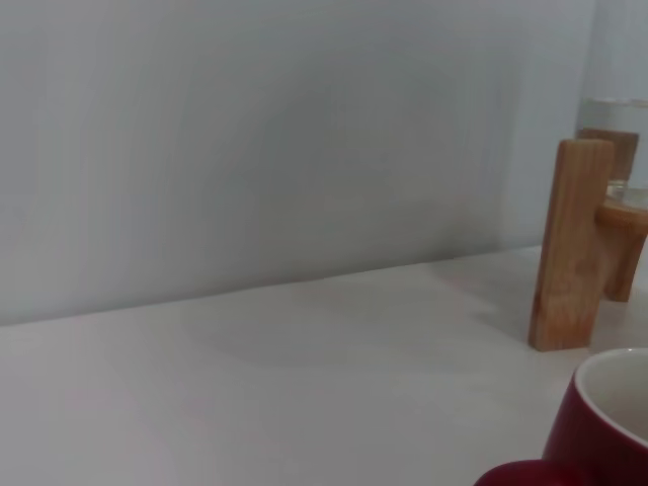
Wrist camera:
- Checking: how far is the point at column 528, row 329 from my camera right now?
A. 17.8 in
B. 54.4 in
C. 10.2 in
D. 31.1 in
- A.
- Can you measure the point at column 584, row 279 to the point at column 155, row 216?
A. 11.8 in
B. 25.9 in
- A.
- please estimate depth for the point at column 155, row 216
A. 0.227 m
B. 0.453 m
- B.
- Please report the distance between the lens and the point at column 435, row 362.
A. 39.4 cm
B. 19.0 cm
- A.
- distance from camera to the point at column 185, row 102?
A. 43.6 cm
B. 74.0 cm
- A.
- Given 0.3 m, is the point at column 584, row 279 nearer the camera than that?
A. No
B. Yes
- A.
